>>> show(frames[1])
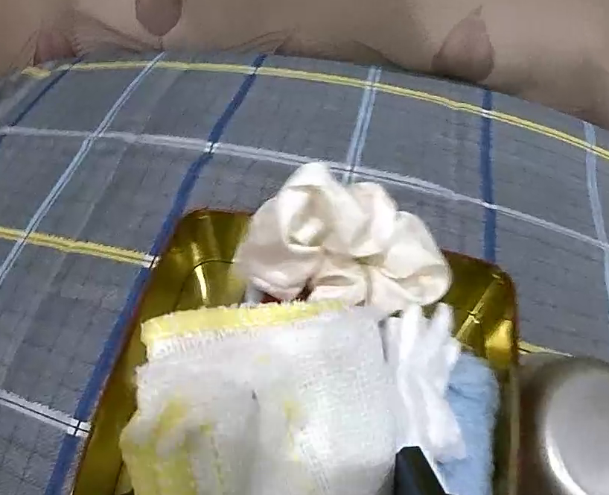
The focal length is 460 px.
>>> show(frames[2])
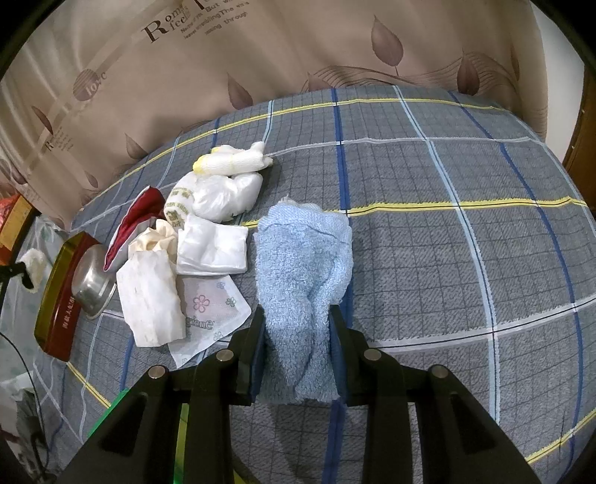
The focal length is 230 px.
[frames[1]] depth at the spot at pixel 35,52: 42.6 cm
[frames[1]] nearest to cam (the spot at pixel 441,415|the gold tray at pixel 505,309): the spot at pixel 441,415
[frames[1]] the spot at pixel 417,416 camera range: 15.9 cm
